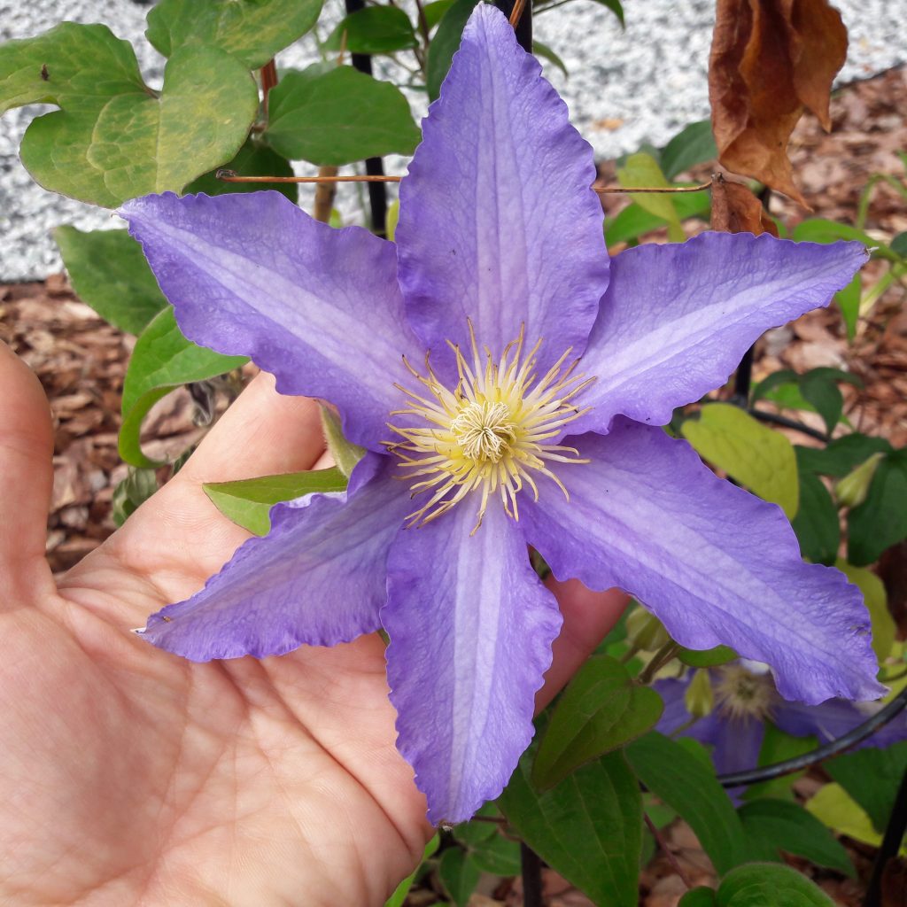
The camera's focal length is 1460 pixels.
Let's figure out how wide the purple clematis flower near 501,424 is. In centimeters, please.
The purple clematis flower near 501,424: about 16 cm.
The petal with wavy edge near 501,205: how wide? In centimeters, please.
About 4 cm across.
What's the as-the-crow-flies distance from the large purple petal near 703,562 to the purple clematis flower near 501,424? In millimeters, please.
~52 mm
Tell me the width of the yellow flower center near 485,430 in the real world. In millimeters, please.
Just about 41 mm.
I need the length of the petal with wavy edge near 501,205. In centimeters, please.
Around 7 cm, longest side.
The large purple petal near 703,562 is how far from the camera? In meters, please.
Close to 0.28 m.
